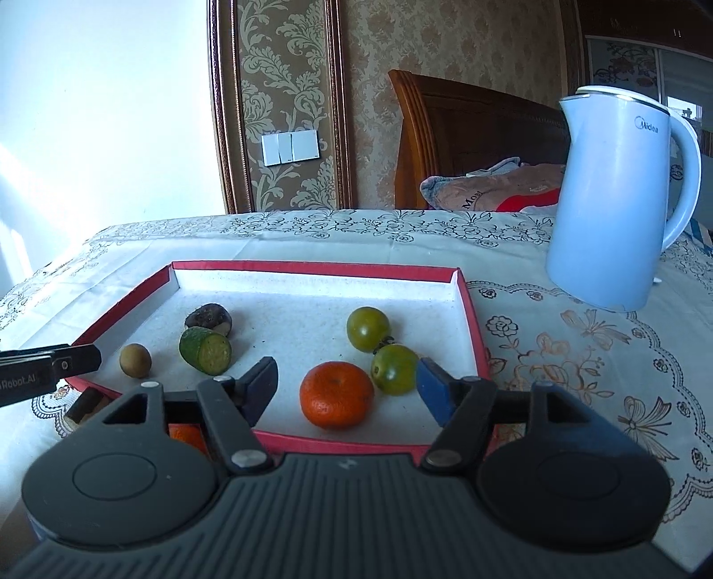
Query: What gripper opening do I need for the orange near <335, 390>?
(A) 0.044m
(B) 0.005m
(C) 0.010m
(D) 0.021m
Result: (A) 0.044m
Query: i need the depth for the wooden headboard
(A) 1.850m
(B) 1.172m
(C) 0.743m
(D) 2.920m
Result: (B) 1.172m
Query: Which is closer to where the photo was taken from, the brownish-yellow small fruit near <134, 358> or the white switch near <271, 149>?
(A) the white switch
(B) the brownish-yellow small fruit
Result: (B) the brownish-yellow small fruit
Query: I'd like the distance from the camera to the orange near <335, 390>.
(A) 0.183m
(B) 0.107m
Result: (A) 0.183m
